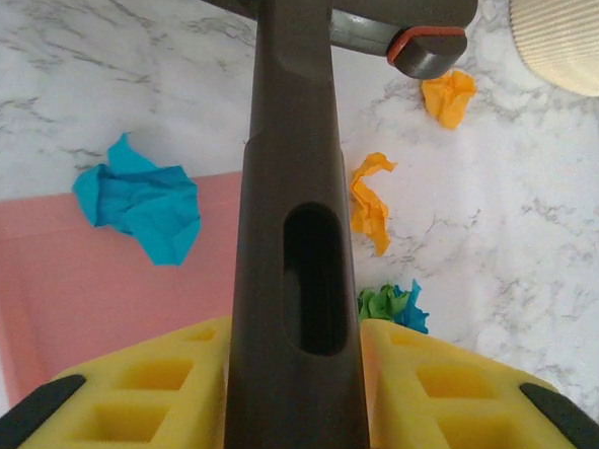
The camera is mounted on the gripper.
- the crumpled blue scrap at 139,201 depth estimate: 19cm
- farthest of the twisted orange scrap at 370,199 and the spot at 149,10: the twisted orange scrap at 370,199
- the spot at 468,376 range from camera: 7cm
